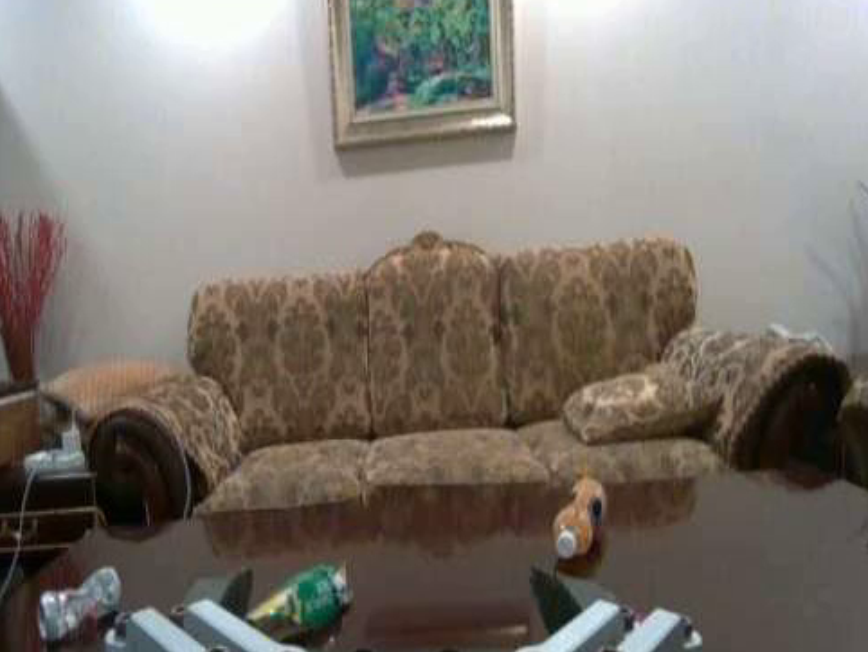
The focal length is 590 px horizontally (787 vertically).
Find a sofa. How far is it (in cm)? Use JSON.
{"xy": [438, 384], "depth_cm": 230.9}
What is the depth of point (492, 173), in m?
2.579
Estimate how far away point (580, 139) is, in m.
2.542
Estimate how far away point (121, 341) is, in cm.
272.6
